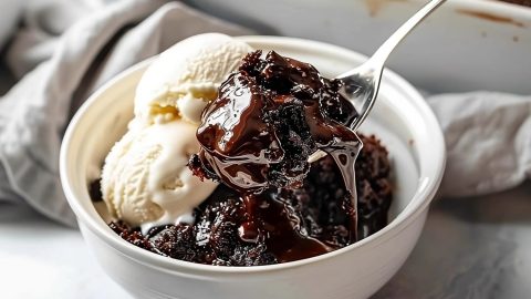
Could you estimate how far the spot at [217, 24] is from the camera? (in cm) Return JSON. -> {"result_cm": 56.0}
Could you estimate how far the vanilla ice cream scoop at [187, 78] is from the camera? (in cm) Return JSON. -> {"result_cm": 47.5}
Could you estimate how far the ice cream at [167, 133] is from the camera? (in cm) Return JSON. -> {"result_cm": 47.3}
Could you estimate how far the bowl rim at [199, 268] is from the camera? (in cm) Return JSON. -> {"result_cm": 42.6}
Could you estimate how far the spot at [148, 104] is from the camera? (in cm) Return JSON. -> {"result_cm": 48.0}
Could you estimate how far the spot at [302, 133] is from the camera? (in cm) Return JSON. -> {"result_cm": 43.1}
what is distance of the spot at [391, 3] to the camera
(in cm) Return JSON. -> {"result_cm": 52.8}
